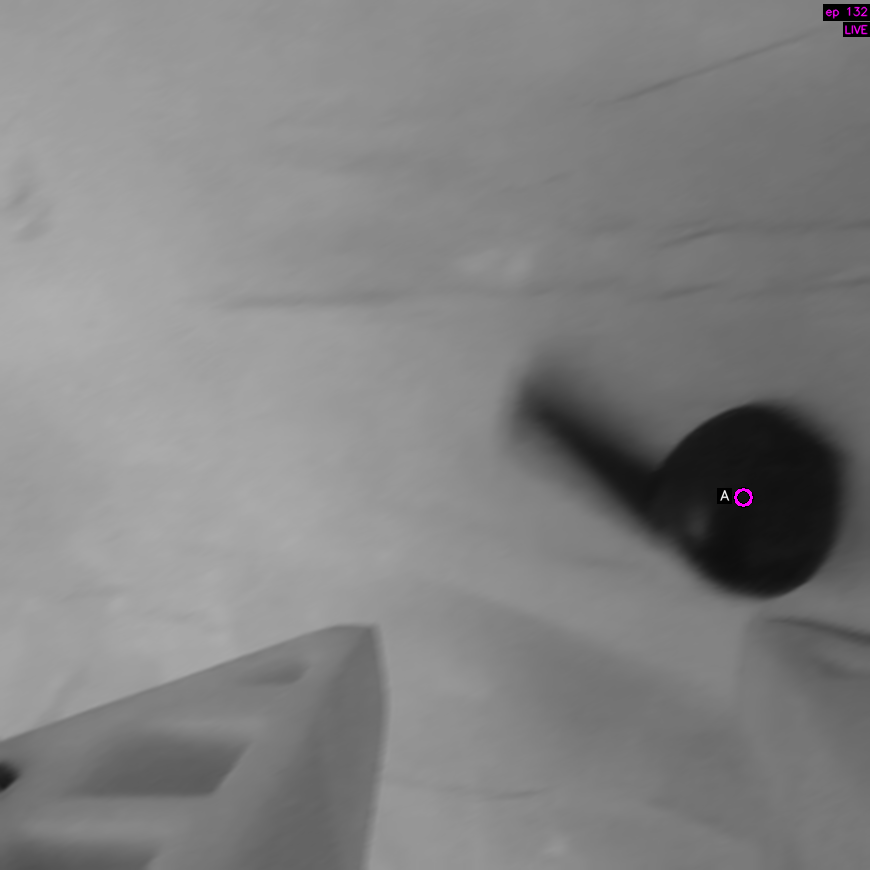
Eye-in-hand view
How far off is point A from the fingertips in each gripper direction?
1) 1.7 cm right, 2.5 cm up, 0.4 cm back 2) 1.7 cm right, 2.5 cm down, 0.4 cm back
1)
